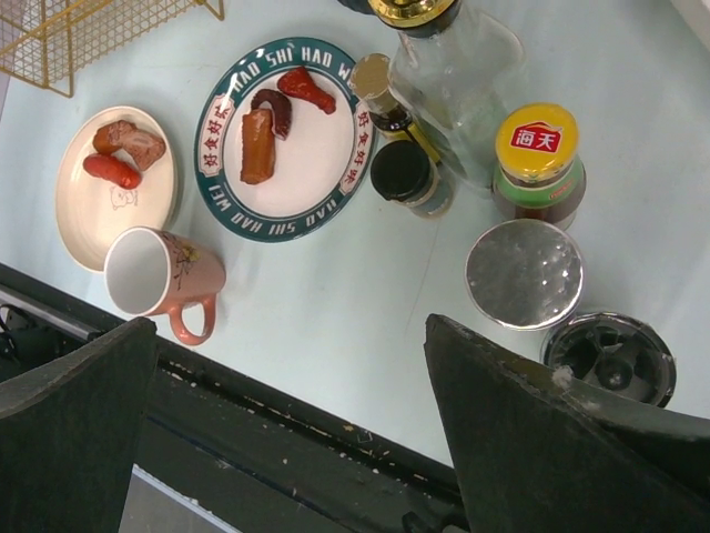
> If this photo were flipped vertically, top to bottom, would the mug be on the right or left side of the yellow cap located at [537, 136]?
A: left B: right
A: left
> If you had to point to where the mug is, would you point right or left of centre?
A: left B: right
A: left
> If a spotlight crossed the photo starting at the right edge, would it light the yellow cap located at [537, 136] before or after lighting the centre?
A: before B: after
A: before
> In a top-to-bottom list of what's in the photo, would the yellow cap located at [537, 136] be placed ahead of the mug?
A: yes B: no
A: yes
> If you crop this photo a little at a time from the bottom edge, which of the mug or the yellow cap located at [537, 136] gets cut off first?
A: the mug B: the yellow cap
A: the mug
